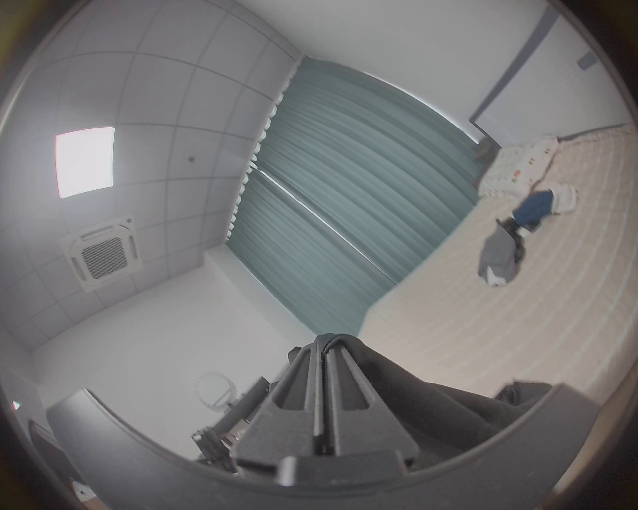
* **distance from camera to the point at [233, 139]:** 1.79 m
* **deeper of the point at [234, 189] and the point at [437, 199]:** the point at [234, 189]
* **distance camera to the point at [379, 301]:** 1.71 m
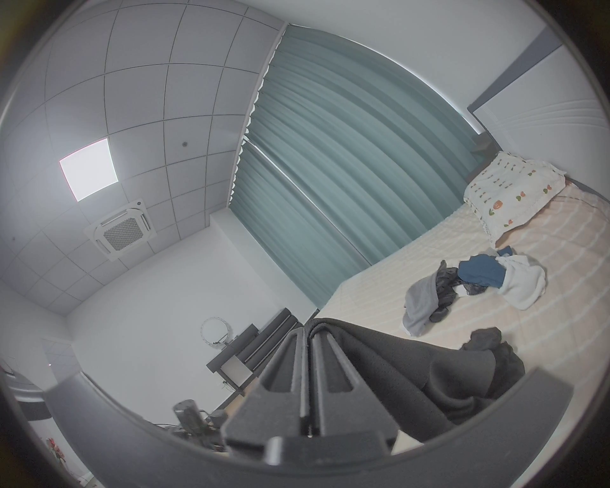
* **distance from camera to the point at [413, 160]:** 1.18 m
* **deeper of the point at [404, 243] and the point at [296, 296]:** the point at [296, 296]
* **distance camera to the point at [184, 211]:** 2.48 m
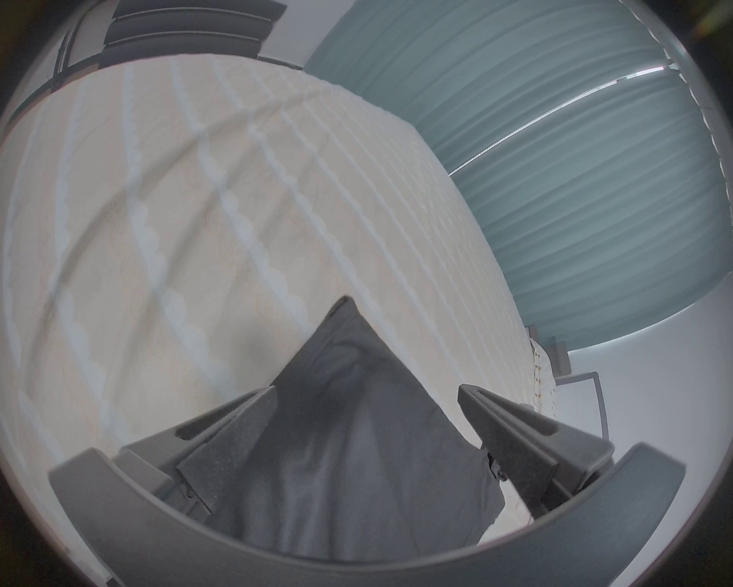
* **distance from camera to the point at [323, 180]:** 0.23 m
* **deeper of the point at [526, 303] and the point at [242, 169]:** the point at [526, 303]
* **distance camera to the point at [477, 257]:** 0.62 m
